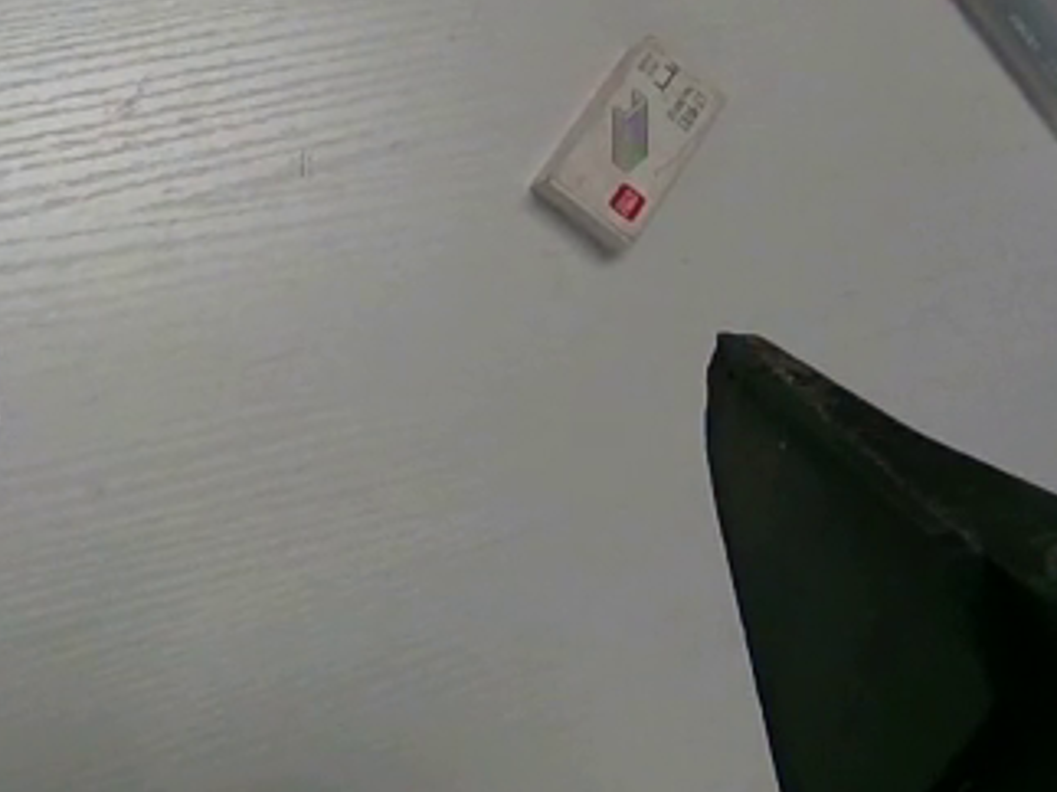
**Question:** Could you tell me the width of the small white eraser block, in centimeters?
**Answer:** 3.2

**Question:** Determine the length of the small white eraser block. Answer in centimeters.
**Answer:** 5.7

